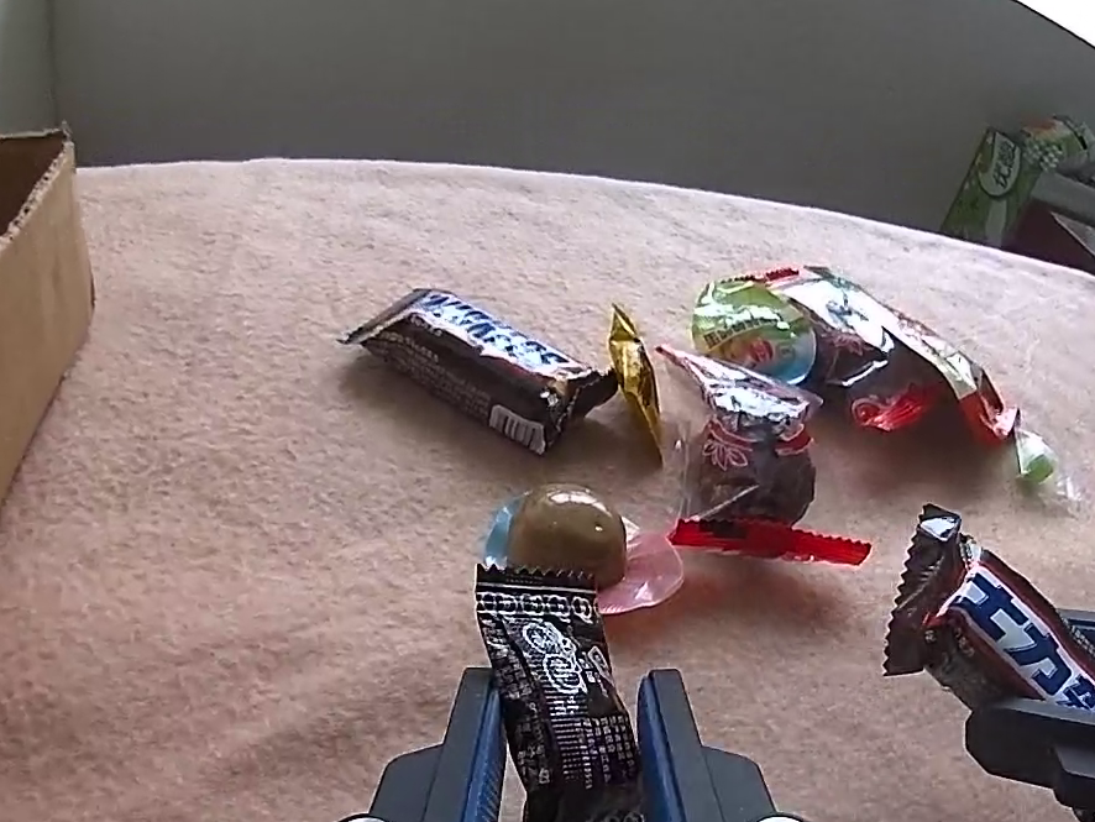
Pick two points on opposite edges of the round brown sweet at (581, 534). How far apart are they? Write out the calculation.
Real size ≈ 2.6 cm
Opposite edges: (515, 517), (626, 546)
Size in the image = √((626 - 515)² + (546 - 517)²) = 115 px
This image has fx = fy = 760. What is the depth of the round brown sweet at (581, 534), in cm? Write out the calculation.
Distance from the camera = focal length · real size / size in the image = 760 · 2.6 / 115 = 17.2 cm
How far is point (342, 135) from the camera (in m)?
0.68
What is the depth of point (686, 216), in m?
0.34
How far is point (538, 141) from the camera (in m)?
0.73
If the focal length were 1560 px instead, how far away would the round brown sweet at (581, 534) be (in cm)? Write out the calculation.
Distance from the camera = focal length · real size / size in the image = 1560 · 2.6 / 115 = 35.3 cm
